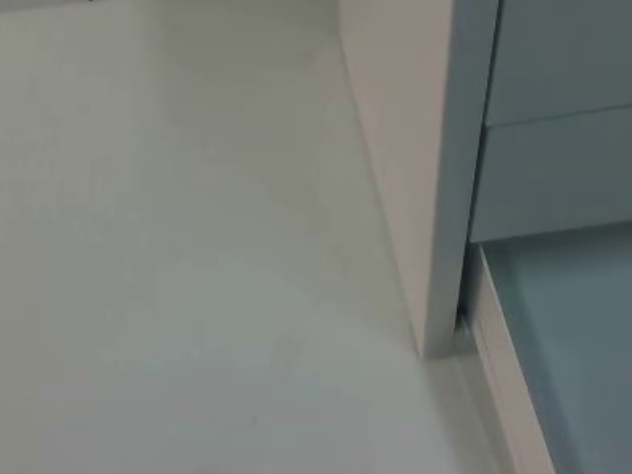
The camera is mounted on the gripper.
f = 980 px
> Depth to the surface at (359, 214), please. Tell me briefly.
Close to 0.577 metres.
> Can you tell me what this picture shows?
A slightly blurry view of a pale, plain surface beside what looks like a white and grey-blue cabinet, with what seems to be an open drawer at the lower right.
> Assess if the surface at (274, 399) is at a larger distance from the camera than the surface at (304, 2). Reply YES or NO.
NO
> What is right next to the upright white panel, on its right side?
grey-blue flat fronts
> how far the surface at (10, 418) from the cabinet near (398, 113)
Tell me briefly.
0.253 metres or so.
> Given the cabinet near (398, 113) and the surface at (447, 119), return the one farther from the camera. Tell me briefly.
That's the cabinet near (398, 113).
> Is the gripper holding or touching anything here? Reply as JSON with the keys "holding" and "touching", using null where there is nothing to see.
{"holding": null, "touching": null}
